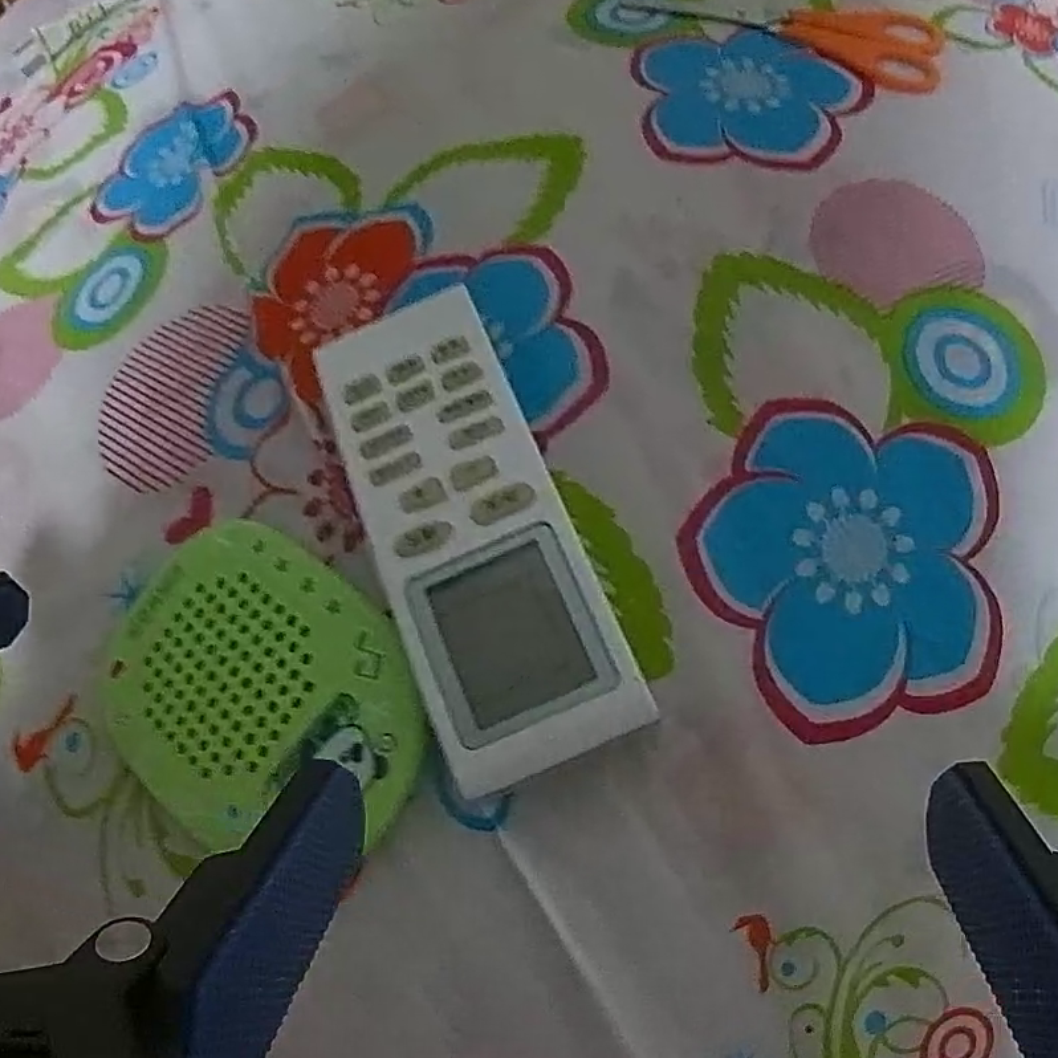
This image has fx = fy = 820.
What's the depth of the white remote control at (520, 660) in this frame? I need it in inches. Around 6.5 inches.
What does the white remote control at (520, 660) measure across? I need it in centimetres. Around 4.3 centimetres.
